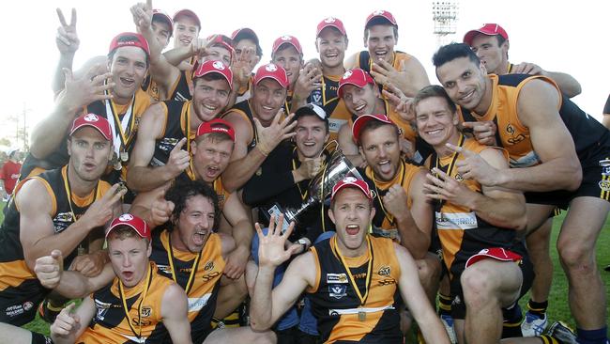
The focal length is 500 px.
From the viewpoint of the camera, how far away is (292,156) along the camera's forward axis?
6.24m

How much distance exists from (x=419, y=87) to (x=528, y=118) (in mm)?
2180

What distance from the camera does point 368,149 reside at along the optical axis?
5391 millimetres

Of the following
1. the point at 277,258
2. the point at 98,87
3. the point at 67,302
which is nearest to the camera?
the point at 277,258

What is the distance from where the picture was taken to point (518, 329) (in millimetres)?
5363

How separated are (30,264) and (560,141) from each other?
5.09m

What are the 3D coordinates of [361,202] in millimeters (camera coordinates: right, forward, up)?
(525, 4609, -282)

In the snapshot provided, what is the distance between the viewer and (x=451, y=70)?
5070 millimetres

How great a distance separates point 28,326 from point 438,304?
5.41m

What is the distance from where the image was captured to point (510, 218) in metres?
4.58

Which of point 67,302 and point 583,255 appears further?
point 67,302

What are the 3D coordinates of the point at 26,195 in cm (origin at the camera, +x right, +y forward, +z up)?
(-263, 470, -22)

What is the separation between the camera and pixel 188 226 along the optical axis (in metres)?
4.93

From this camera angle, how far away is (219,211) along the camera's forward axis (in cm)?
563

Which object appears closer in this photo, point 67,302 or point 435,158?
point 435,158

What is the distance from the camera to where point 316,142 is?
6066 millimetres

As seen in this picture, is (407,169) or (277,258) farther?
(407,169)

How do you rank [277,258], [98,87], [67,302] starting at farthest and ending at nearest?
1. [67,302]
2. [98,87]
3. [277,258]

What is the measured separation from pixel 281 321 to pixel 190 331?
1.02 meters

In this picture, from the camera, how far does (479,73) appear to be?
5.07m

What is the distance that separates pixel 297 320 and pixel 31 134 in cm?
356

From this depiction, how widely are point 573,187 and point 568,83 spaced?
7.12 feet

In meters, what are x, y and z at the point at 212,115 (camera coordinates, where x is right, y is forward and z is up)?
(-1.09, 5.88, 0.67)
